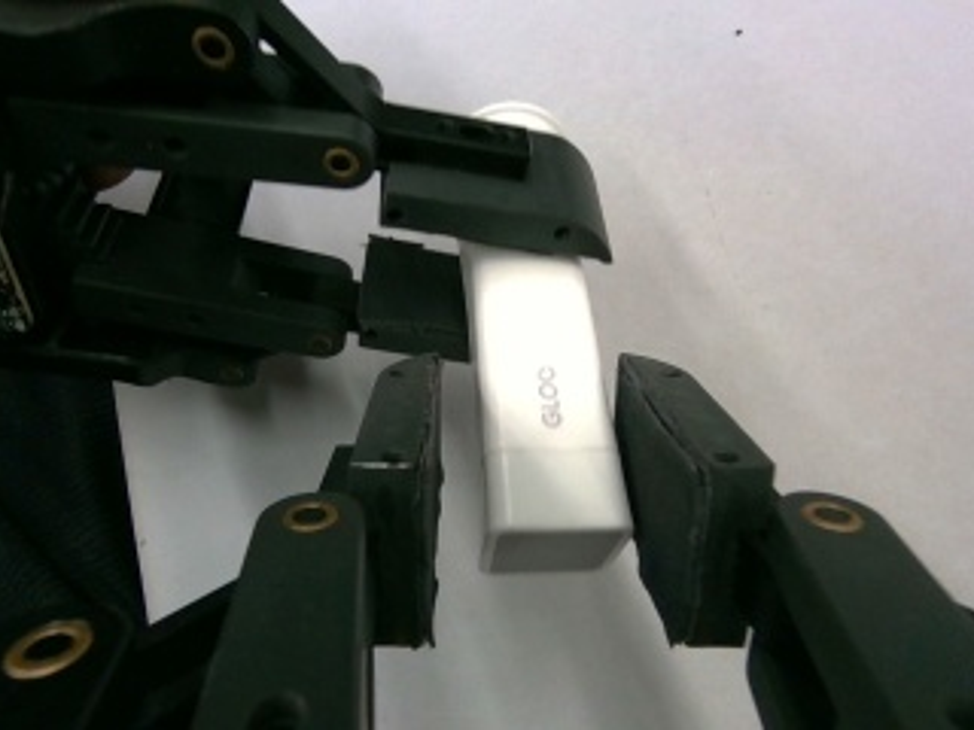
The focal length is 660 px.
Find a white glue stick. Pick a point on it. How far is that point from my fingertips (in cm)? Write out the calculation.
Where the fingertips would meet: pixel (522, 403), depth ~ 11.2 cm
White glue stick: pixel (558, 524), depth ~ 9.0 cm
Ahead = object depth - fingertip depth = 9.0 - 11.2 = -2.2 cm
Right of the fingertips ~ 0.3 cm
Down from the fingertips ~ 1.5 cm
Distance = sqrt(ahead**2 + right**2 + down**2) = sqrt((-2.2)**2 + 0.3**2 + 1.5**2) = 2.7 cm
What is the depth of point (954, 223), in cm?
16.1
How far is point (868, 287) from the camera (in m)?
0.157
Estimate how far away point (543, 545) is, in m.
0.093
